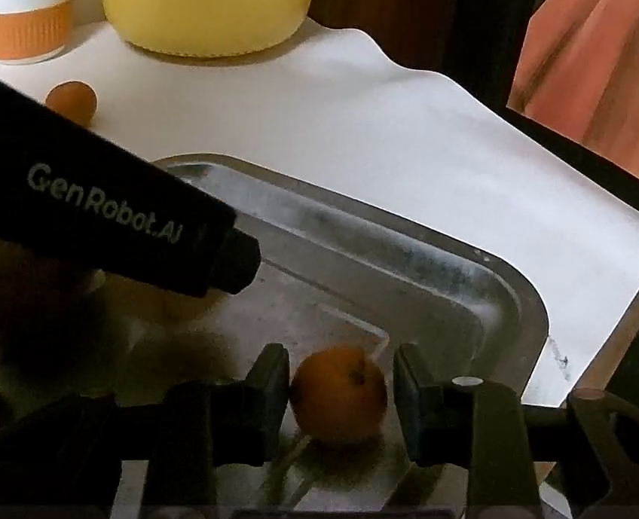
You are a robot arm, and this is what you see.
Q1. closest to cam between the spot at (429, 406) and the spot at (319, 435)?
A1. The spot at (429, 406).

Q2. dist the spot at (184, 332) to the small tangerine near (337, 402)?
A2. Around 8.6 cm.

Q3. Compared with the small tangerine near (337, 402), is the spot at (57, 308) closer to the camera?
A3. No.

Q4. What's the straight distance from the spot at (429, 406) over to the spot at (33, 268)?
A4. Around 13.5 cm.

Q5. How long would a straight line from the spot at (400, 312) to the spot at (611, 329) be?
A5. Around 11.0 cm.

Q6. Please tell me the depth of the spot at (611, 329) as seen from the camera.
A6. Around 24.1 cm.

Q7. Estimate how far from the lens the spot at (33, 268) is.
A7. Around 17.0 cm.

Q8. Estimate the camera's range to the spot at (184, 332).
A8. Around 20.2 cm.

